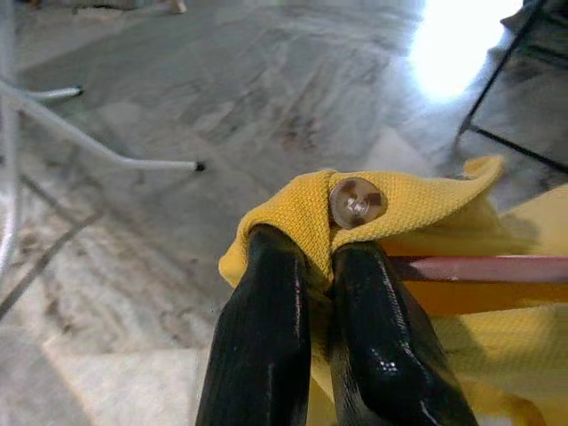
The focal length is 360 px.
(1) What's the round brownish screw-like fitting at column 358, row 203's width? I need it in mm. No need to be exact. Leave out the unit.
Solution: 12
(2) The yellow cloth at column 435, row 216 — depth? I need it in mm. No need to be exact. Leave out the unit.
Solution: 82
